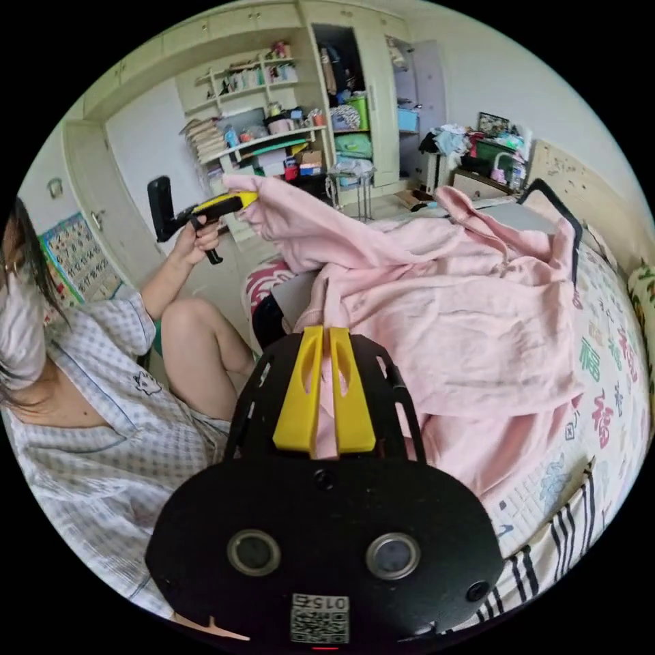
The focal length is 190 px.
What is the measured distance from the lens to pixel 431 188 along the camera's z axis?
1.456 m

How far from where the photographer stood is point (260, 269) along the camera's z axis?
388 mm

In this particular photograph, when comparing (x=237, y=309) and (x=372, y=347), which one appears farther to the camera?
(x=237, y=309)

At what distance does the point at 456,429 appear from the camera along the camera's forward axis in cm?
14.0

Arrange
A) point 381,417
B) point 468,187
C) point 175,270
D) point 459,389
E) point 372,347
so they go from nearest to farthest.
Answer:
point 381,417, point 372,347, point 459,389, point 175,270, point 468,187

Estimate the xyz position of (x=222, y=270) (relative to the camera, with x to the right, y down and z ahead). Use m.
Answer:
(-0.946, -0.545, 1.507)

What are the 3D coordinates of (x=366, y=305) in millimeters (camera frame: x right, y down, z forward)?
(49, -35, 247)

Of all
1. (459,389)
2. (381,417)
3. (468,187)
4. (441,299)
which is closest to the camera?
(381,417)

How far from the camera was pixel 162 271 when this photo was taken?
31.1cm

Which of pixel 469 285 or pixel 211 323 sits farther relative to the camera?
pixel 211 323

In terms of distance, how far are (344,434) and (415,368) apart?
14.0 cm

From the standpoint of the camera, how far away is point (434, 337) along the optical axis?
7.53 inches

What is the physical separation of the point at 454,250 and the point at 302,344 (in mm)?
389

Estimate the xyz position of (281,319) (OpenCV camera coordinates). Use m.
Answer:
(-0.076, -0.020, 0.302)

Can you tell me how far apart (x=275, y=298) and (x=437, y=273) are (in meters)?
0.271

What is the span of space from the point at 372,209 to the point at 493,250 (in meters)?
1.758

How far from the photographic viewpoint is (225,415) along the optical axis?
0.420 m

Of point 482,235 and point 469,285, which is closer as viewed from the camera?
point 469,285

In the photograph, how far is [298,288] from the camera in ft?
1.063

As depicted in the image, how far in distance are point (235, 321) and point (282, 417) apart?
122.1 centimetres

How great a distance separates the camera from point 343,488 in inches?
1.66

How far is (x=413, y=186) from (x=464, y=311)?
2.606m

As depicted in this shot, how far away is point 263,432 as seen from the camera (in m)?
0.061
